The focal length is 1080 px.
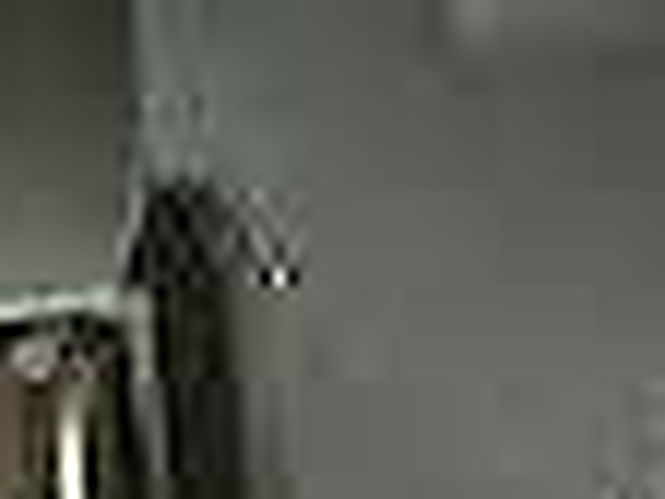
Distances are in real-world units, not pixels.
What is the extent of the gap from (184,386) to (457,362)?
0.098 meters

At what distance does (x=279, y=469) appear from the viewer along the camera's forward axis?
384mm

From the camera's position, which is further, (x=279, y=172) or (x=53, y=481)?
(x=279, y=172)

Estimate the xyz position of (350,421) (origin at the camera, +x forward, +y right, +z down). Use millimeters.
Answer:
(386, 5, 61)

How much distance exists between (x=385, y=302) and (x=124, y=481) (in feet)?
0.371

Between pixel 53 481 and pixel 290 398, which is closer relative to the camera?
pixel 53 481

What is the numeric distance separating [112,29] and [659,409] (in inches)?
10.83

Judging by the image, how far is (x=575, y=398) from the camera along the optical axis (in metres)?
0.382

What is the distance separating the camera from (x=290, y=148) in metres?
0.414

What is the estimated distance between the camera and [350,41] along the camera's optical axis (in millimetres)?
422

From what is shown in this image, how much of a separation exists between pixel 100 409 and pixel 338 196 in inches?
4.76

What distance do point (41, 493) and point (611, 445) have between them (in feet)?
0.625

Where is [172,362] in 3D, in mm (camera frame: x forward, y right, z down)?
(395, -60, 42)

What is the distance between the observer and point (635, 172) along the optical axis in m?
0.398

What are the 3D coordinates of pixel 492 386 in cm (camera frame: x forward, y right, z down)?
(38.6, 5.4, 4.8)

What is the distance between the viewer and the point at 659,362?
38.3 centimetres

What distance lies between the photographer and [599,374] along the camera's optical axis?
1.258 feet

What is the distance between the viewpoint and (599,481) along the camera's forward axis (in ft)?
1.234

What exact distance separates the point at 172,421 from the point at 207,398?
0.052 feet

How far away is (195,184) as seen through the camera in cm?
41.4
